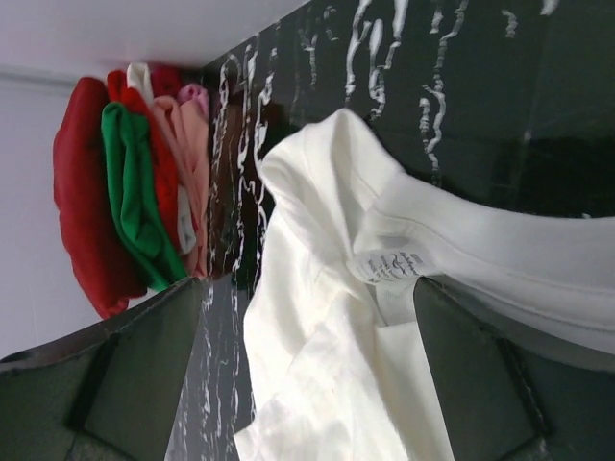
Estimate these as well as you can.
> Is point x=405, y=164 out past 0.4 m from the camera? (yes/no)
No.
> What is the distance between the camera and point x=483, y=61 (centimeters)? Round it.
13 cm.
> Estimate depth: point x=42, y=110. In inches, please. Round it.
21 in.
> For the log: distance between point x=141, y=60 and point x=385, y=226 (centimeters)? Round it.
38 cm.
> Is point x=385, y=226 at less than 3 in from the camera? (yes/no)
No.
